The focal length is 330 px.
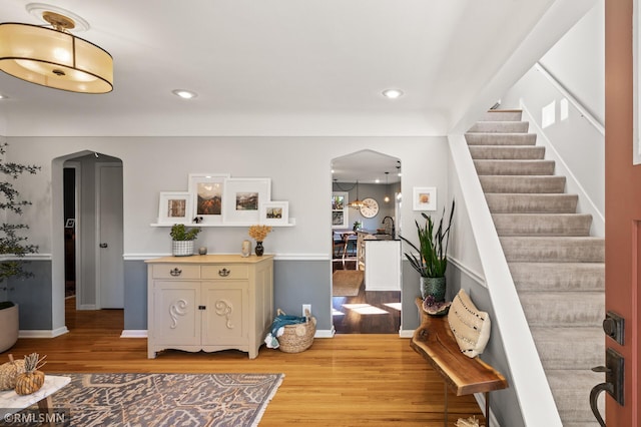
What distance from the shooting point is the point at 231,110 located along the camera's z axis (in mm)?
3531

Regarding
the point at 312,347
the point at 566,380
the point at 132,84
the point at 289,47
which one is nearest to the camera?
the point at 566,380

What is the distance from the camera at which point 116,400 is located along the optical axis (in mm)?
2393

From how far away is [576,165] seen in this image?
9.54 feet

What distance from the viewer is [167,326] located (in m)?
3.13

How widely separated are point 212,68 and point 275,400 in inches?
98.5

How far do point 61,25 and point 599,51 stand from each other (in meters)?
3.64

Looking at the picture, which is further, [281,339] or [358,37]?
[281,339]

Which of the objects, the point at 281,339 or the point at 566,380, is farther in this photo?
the point at 281,339

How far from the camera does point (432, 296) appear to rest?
3014 mm

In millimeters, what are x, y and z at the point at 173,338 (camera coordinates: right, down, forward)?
(-1382, 1174, 3123)

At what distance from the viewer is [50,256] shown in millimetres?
3684

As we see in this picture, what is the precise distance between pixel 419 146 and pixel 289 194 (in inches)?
59.7

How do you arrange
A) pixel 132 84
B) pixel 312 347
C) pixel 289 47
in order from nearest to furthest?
1. pixel 289 47
2. pixel 132 84
3. pixel 312 347

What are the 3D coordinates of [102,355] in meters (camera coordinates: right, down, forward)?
(-2.09, 1.36, 3.18)

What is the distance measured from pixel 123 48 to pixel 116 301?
12.5 ft

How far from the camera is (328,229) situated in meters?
3.68

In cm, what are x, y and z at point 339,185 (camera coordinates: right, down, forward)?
(64, -96, 1152)

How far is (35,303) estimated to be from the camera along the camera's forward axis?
144 inches

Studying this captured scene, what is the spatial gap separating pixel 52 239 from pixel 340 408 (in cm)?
357

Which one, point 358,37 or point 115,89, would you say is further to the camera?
point 115,89

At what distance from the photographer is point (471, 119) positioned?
2814mm

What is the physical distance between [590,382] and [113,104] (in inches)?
171
